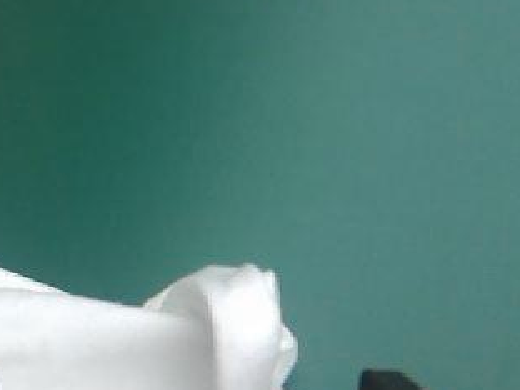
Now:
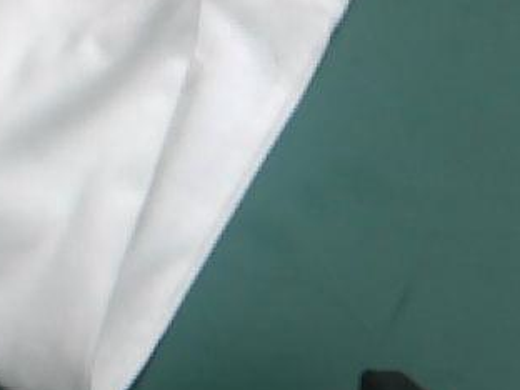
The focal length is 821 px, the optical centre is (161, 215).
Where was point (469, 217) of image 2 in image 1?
out of view
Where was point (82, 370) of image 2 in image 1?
out of view
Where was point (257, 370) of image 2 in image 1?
out of view
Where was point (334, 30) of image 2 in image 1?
out of view
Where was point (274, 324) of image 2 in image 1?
out of view
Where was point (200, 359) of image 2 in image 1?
out of view
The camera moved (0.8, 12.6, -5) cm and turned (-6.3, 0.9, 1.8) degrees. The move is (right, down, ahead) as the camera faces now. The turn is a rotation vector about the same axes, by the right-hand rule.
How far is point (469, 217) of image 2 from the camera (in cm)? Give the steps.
Match in image 1: out of view, so can't triangulate
Depth by eye ≈ 25.7 cm
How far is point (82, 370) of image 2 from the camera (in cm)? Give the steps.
Match in image 1: out of view, so can't triangulate
Depth by eye ≈ 23.2 cm
